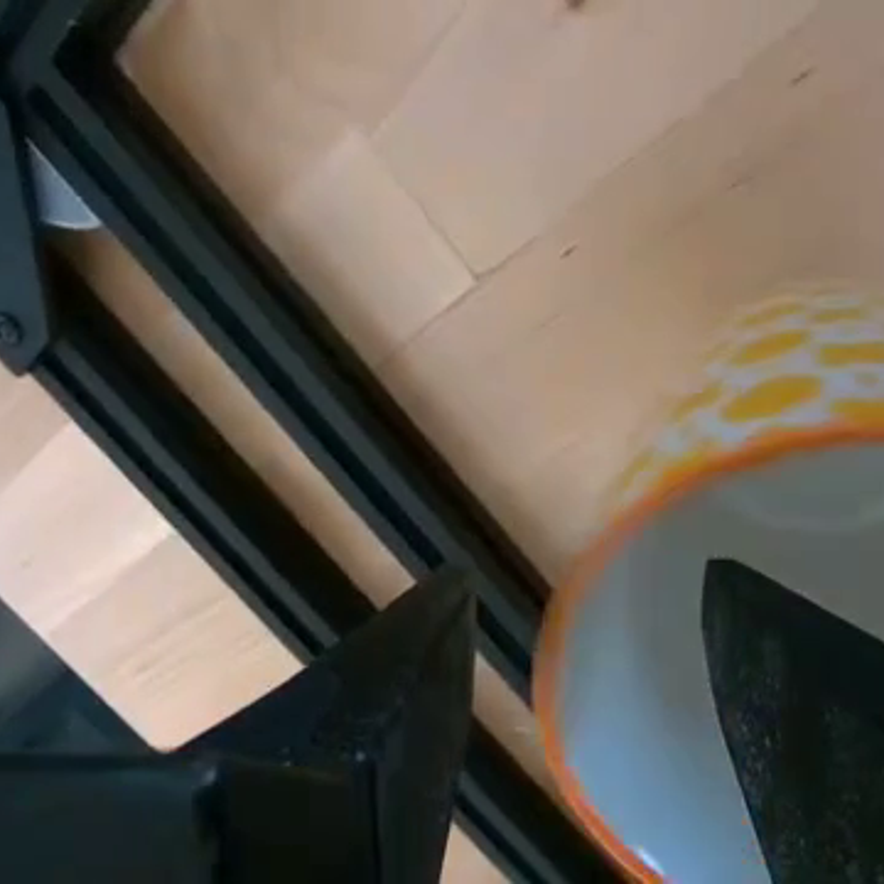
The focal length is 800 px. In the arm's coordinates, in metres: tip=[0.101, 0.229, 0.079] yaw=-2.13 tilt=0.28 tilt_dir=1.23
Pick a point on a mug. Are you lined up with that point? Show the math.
Mug: pixel (875, 465)
Going straight down, the gripper lands at: (659, 389)
Offset right in the image ≈ 0.049 m
Offset up in the image ≈ -0.013 m
Image right, in the arm's axes = (cos(yaw), sin(yaw)) = (cos(-2.13), sin(-2.13)) = (-0.531, -0.848)
Image up, in the arm's axes = (-sin(yaw), cos(yaw)) = (0.848, -0.531)
Move = offset right * image right + offset up * image up = 0.049 * (-0.531, -0.848) + (-0.013) * (0.848, -0.531) = (-0.037, -0.035) m
New position = tip + move = (0.101, 0.229) + (-0.037, -0.035) = (0.064, 0.194) m
Length of the move = sqrt((-0.037)^2 + (-0.035)^2) = 0.051 m
Lined up (within 0.02 m)? 0.051 >= 0.02, so no
